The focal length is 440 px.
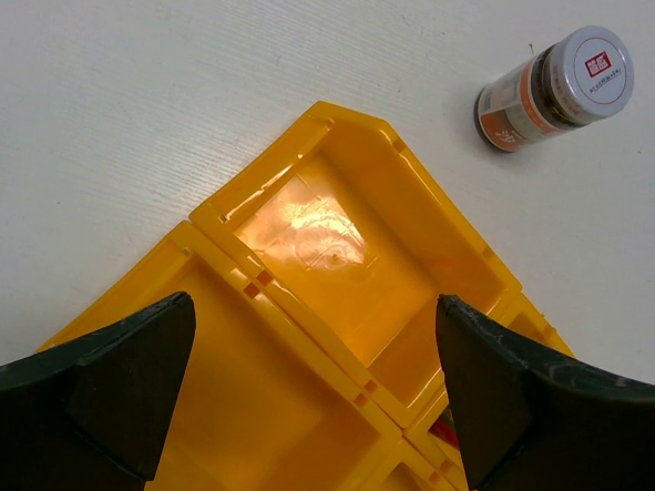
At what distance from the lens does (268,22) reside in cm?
32.2

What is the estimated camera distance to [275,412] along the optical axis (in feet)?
0.99

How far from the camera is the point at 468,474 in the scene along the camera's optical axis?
0.11 metres

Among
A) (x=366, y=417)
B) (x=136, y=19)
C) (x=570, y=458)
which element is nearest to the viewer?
(x=570, y=458)

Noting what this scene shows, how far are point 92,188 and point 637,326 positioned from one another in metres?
0.48

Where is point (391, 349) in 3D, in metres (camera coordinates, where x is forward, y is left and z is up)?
(0.321, -0.048, -0.077)

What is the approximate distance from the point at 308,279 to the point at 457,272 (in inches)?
4.19

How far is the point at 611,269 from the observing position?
402 millimetres

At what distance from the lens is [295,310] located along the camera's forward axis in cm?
23.9

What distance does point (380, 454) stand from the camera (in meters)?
0.25

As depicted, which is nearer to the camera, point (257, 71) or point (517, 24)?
point (257, 71)

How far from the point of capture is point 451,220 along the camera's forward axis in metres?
0.27

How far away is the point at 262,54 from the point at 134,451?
0.940 ft

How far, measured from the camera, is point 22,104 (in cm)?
27.3

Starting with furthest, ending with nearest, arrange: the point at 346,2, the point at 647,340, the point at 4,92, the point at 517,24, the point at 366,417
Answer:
the point at 647,340 > the point at 517,24 > the point at 346,2 > the point at 4,92 > the point at 366,417

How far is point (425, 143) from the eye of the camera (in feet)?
1.16

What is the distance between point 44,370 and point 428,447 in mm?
230

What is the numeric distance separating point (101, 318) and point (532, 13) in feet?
1.40

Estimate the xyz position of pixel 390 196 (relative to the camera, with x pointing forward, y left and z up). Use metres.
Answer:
(0.301, -0.043, 0.033)

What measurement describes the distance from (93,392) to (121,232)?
0.22m

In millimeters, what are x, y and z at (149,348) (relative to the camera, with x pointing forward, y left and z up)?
(112, 46, -27)

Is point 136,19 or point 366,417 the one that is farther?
point 136,19

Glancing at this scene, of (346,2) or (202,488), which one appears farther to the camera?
(346,2)
